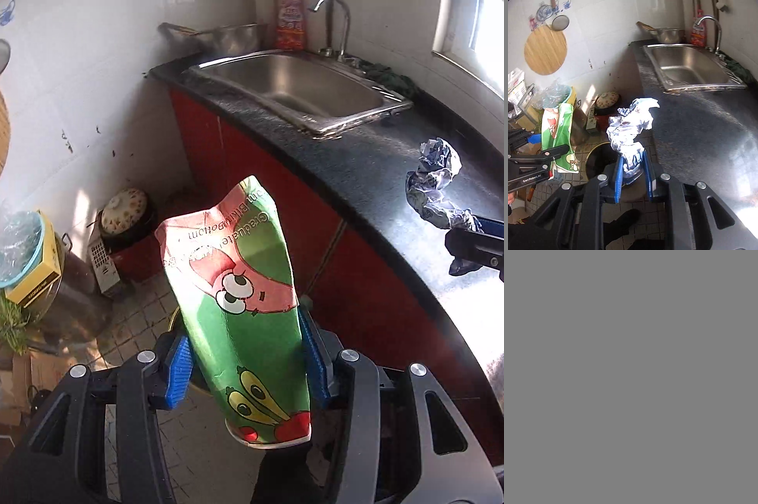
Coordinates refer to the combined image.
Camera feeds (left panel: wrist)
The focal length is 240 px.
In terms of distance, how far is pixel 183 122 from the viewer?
2.519ft

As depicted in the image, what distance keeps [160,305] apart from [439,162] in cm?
109.0

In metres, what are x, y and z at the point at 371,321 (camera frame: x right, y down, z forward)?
(0.237, 0.138, 0.417)

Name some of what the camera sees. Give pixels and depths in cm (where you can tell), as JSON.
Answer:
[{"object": "yellow box", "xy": [38, 267]}, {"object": "lidded pot", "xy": [124, 209], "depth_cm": 82.1}]

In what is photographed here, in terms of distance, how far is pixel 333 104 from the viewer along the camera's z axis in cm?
59.3

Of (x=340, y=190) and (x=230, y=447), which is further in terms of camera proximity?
(x=230, y=447)

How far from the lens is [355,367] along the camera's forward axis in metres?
0.068

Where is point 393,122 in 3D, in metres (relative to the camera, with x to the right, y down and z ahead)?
(0.291, -0.261, 0.369)

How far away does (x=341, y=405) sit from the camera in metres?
0.063

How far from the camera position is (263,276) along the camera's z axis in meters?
0.099

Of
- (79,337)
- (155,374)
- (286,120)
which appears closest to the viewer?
(155,374)

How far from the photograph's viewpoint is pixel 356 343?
532 mm

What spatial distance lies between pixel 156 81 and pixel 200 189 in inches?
22.09

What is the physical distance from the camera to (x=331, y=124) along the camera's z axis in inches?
13.28

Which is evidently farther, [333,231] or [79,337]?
[79,337]

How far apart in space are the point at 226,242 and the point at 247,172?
0.500 meters

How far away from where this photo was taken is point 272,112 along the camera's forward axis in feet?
1.211

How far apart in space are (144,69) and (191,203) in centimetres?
63.7
